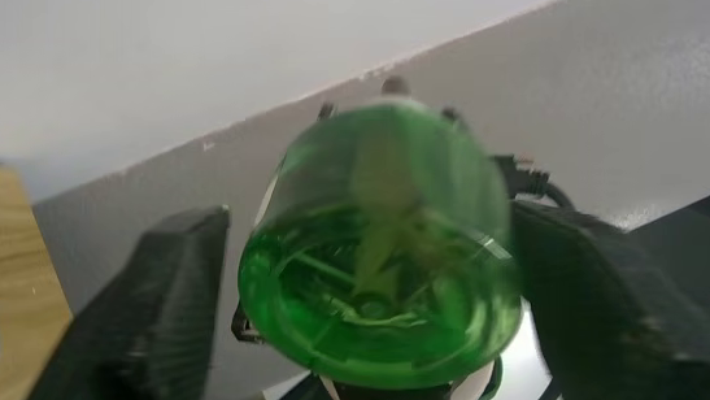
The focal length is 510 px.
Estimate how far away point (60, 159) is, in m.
0.557
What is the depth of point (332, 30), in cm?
52.5
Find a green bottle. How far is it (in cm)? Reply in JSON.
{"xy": [378, 277], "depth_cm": 8.0}
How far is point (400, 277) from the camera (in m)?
0.079
